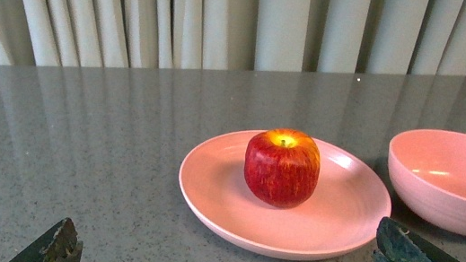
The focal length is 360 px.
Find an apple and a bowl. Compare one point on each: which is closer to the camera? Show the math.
Apple: pixel (283, 156), depth: about 30.4 cm
Bowl: pixel (431, 161), depth: about 37.7 cm
Depths: 30.4 < 37.7
Closer to the camera: apple
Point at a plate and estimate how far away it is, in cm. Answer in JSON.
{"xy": [337, 221], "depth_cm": 32.4}
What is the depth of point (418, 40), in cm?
70.7
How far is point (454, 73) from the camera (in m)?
0.724
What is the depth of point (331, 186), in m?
0.366
